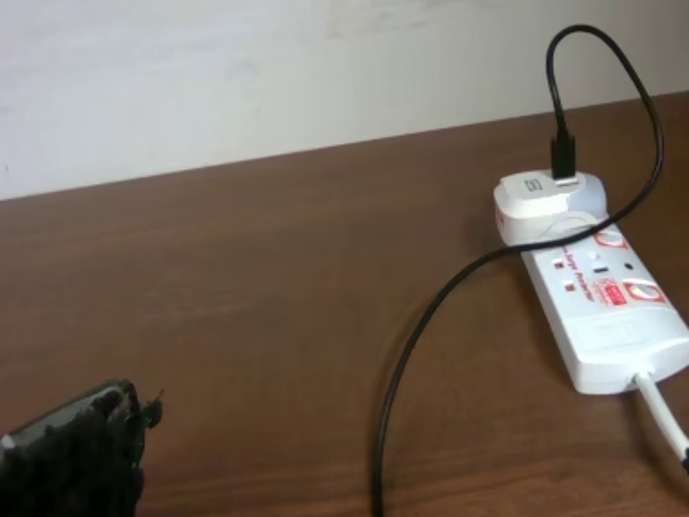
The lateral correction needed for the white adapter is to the right.
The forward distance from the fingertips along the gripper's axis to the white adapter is 17.4 centimetres.
